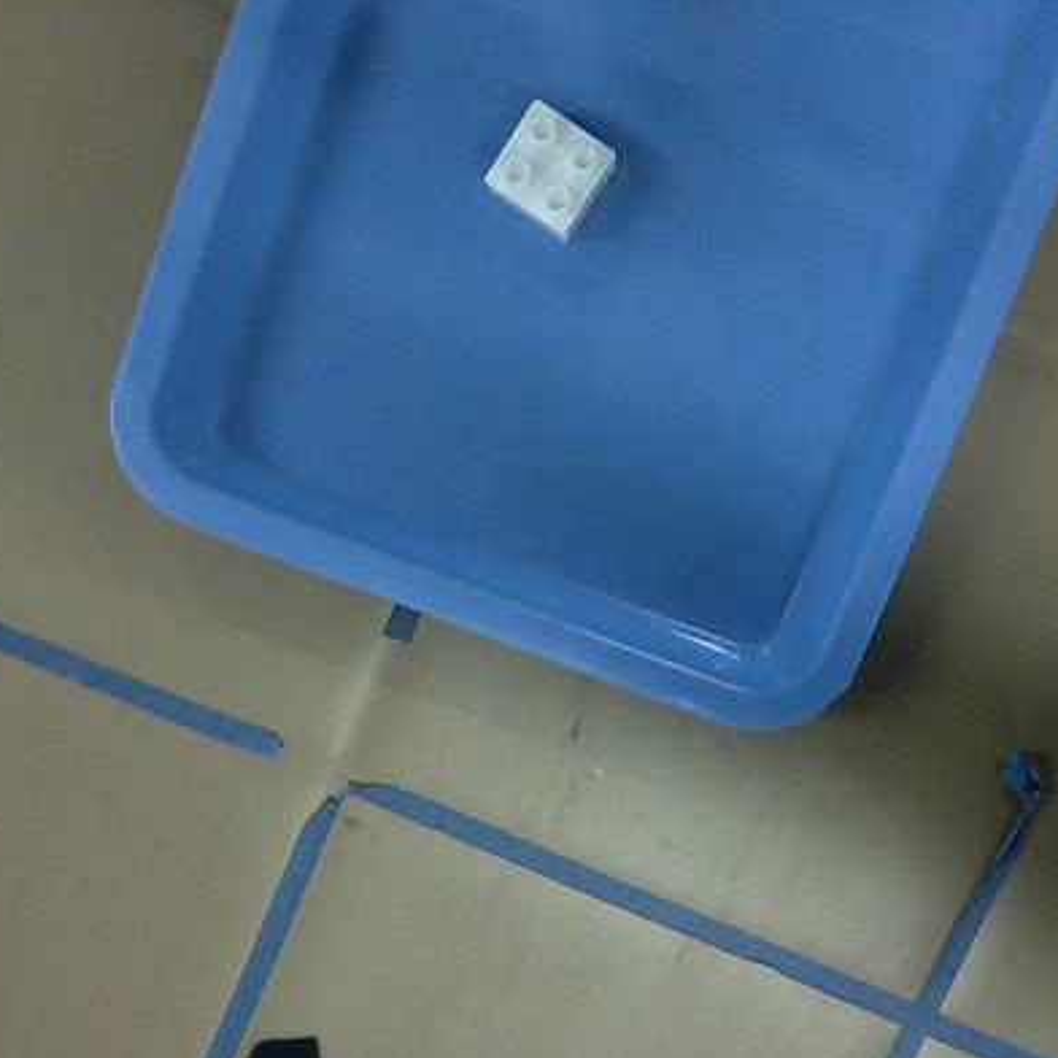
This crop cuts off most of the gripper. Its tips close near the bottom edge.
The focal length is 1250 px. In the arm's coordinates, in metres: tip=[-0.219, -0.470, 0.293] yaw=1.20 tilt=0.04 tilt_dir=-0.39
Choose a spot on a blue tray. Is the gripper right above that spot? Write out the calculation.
Blue tray: at (641, 449)
Going straight down, the gripper lands at: (652, 658)
Gap right in the picture ≈ -0.002 m
Gap up in the picture ≈ 0.070 m
Picture right, in the arm's axes = (cos(yaw), sin(yaw)) = (cos(1.20), sin(1.20)) = (0.362, 0.932)
Picture up, in the arm's axes = (-sin(yaw), cos(yaw)) = (-0.932, 0.362)
Move = gap right × picture right + gap up × picture up = -0.002 × (0.362, 0.932) + 0.070 × (-0.932, 0.362) = (-0.066, 0.023) m
Target = tip + move = (-0.219, -0.470) + (-0.066, 0.023) = (-0.285, -0.447) m
Distance to move = √((-0.066)² + 0.023²) = 0.070 m
Lined up (within 0.02 m)? 0.070 ≥ 0.02, so no
